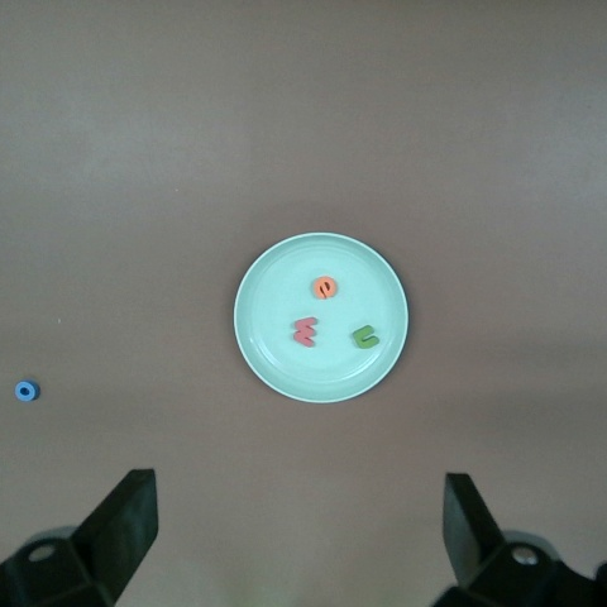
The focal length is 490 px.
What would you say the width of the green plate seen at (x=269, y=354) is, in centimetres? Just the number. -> 20.1
